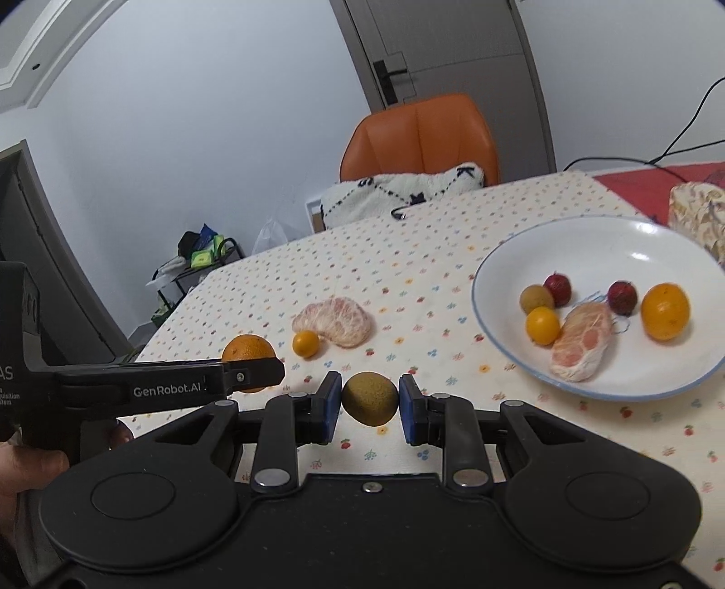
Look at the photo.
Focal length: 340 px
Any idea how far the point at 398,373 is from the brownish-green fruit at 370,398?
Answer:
Straight line: 0.127 m.
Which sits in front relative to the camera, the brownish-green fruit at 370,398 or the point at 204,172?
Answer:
Going with the brownish-green fruit at 370,398.
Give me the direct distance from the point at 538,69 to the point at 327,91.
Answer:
Just about 1.068 m.
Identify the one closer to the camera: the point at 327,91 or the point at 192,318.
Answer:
the point at 192,318
